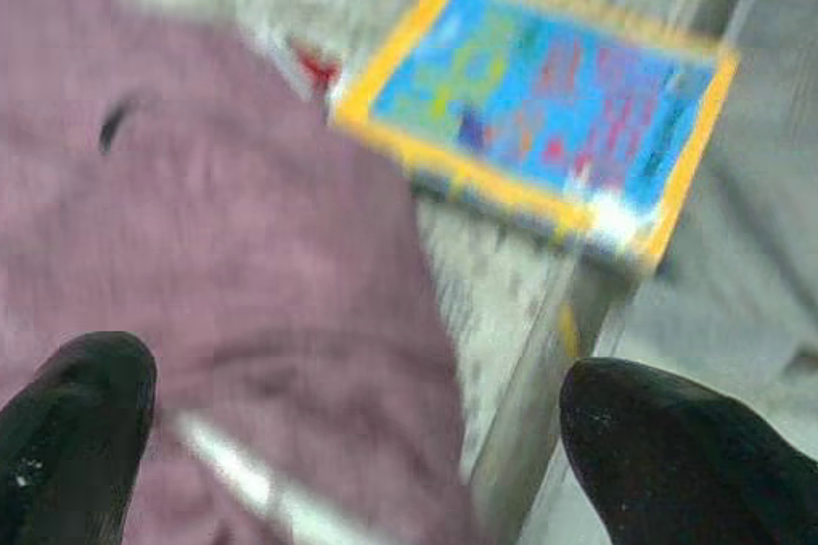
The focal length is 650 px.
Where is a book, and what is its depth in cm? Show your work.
Position in the image: (558, 110)
Edge pixels: (387, 41), (696, 164)
Size in pixels = √((696 - 387)² + (164 - 41)²) = 333 px
Physical size ≈ 16.8 cm
Depth = focal length × physical size / size in pixels = 650 × 16.8 / 333 = 32.8 cm
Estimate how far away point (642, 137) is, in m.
0.318
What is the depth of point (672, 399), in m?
0.078
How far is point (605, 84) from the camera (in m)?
0.333
